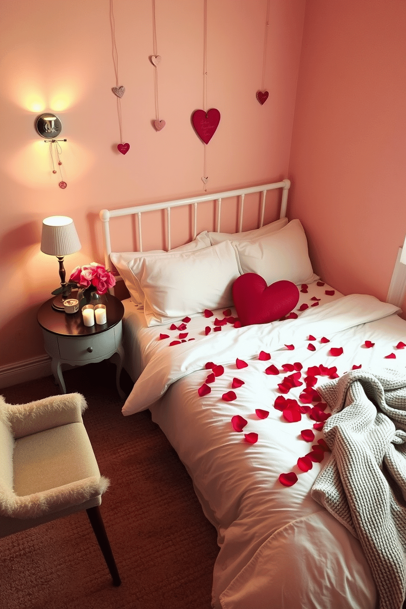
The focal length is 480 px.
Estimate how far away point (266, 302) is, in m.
2.562
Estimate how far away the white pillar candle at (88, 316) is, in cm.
236.5
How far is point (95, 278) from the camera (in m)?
2.467
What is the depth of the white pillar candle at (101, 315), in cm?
238.5
